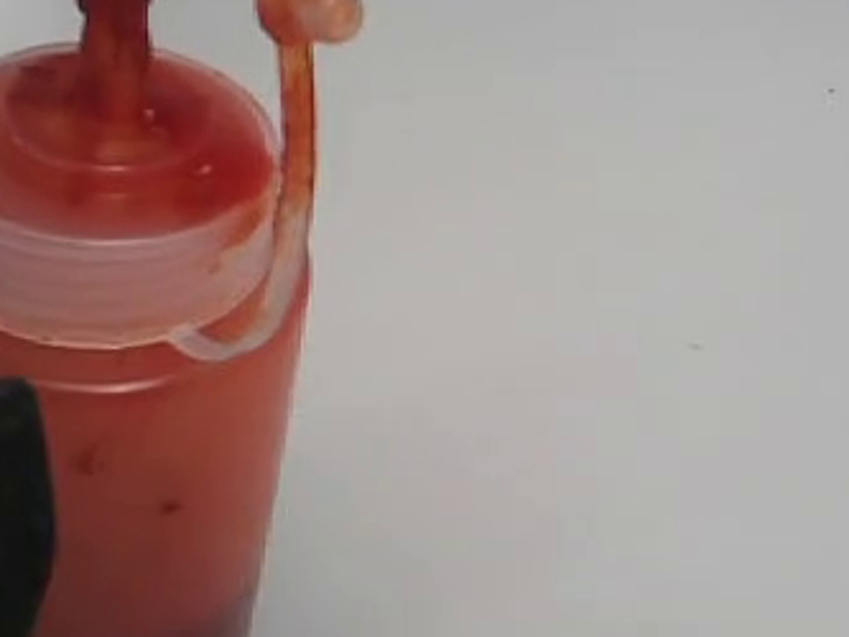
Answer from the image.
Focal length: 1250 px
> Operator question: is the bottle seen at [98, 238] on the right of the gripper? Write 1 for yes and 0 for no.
0
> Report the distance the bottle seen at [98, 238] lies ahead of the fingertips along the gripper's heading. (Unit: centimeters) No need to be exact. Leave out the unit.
7
